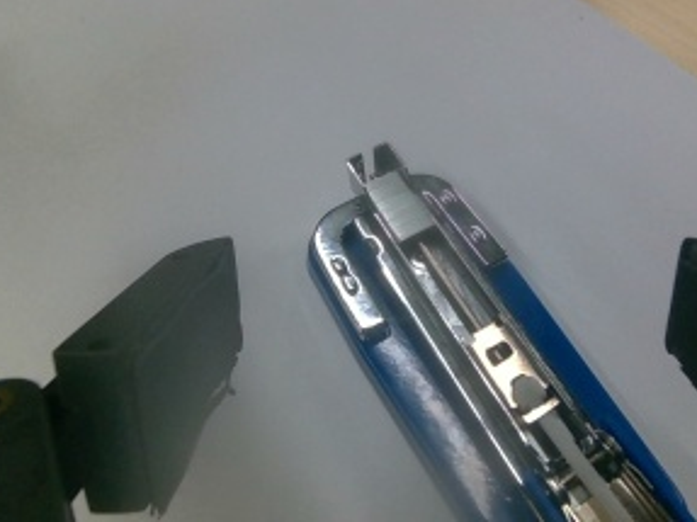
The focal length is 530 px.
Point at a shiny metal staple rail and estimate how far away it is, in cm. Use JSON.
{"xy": [533, 450], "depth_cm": 12.0}
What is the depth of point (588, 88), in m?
0.231
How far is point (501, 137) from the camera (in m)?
0.218
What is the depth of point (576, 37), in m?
0.253
